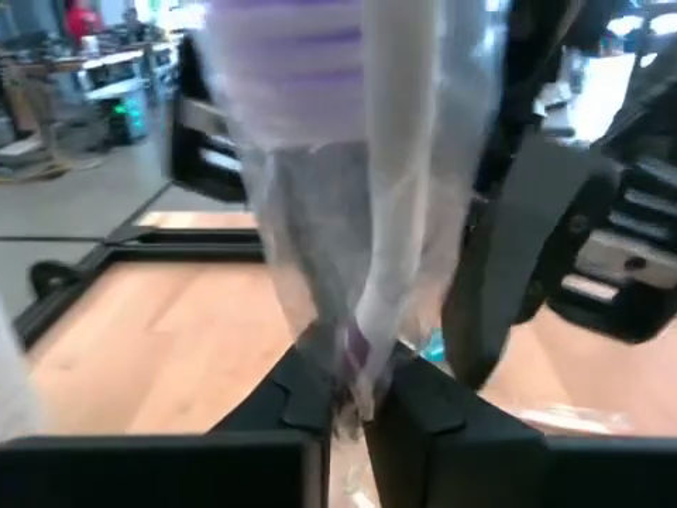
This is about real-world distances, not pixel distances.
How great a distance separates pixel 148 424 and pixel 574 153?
37.7 centimetres

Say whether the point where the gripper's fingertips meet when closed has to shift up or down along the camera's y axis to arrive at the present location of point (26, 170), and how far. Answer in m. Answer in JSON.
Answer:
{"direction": "up", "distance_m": 0.739}

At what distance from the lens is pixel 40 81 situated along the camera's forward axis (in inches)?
149.63

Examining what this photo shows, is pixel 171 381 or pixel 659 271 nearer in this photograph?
pixel 659 271

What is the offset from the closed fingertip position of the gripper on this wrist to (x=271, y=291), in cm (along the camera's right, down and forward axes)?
(-8.4, 2.6, 44.8)

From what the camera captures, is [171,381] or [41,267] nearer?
[171,381]

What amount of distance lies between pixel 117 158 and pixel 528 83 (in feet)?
14.653

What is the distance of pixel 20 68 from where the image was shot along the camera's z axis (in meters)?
3.607

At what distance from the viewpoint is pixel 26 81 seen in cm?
367.8

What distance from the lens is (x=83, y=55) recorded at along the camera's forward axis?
13.309 ft

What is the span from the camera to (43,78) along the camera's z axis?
3808 millimetres

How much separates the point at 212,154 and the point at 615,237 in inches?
5.31

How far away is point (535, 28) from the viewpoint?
5.55 inches

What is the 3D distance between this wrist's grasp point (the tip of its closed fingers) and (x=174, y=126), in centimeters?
9.6

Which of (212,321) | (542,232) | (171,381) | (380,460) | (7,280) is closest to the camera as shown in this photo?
(380,460)

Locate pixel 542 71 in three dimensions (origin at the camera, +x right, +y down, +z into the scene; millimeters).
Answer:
(63, -56, 147)

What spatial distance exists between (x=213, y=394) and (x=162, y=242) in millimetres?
318

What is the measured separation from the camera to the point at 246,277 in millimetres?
590

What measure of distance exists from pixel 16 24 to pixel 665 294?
494.5 centimetres

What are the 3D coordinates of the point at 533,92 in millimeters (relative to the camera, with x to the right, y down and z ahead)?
(61, -51, 150)

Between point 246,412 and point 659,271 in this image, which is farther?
point 659,271

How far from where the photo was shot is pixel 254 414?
6.3 centimetres

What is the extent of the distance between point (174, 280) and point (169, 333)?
0.116 metres

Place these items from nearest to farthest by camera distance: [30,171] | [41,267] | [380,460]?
[380,460] → [41,267] → [30,171]

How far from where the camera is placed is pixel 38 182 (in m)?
3.512

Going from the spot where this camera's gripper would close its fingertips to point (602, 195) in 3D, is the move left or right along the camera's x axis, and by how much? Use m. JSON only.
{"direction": "right", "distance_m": 0.070}

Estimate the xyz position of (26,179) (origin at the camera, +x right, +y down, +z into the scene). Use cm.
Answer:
(-260.6, -61.9, 358.3)
